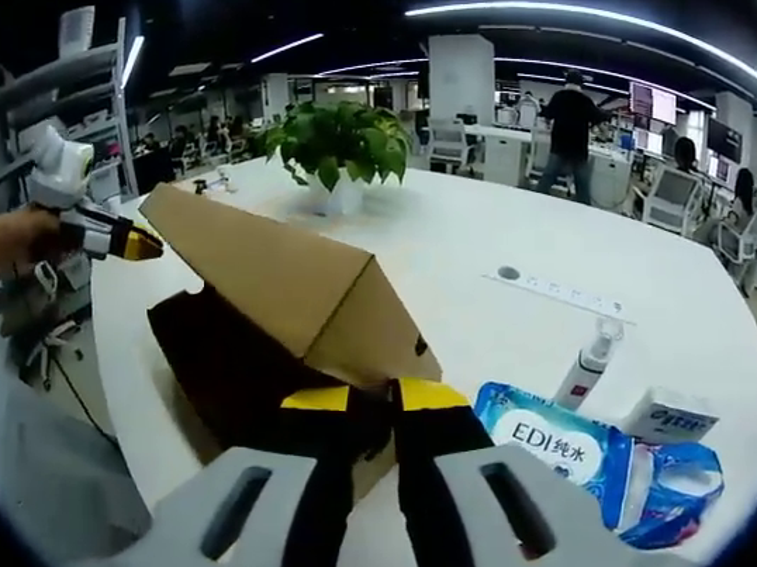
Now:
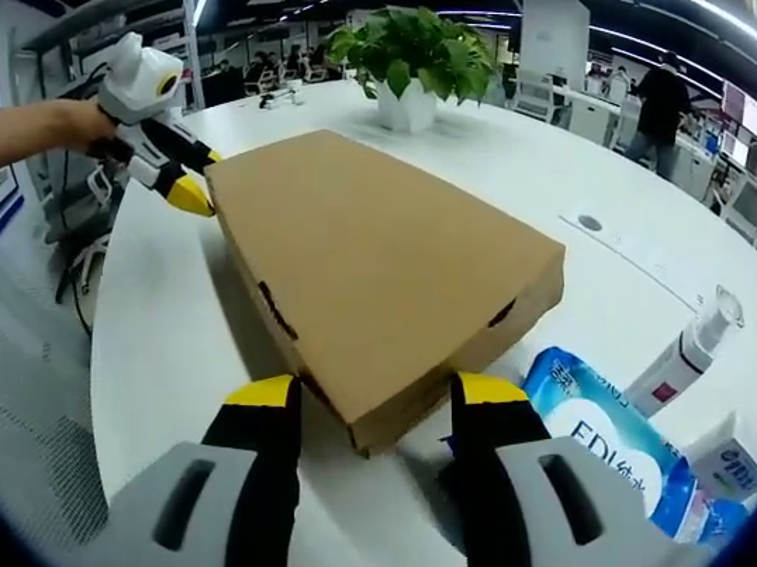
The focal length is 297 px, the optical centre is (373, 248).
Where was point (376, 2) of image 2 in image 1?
[289, 64]
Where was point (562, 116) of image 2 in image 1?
[476, 154]
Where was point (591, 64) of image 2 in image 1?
[499, 93]
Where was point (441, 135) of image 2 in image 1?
[368, 215]
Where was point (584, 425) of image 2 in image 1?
[522, 425]
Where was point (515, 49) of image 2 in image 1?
[425, 95]
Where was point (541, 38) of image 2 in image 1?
[448, 80]
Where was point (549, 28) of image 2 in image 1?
[456, 69]
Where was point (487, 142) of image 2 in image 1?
[411, 213]
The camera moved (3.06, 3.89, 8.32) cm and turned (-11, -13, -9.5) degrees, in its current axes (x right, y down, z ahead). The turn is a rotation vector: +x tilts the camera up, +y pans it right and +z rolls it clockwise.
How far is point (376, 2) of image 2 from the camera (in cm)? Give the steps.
Same point in image 1: (289, 64)
Lens distortion: too large to triangulate
Depth by eye ≈ 488.9 cm
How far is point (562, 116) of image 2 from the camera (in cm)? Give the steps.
Same point in image 1: (476, 154)
Lens distortion: too large to triangulate
Depth by eye ≈ 246.0 cm
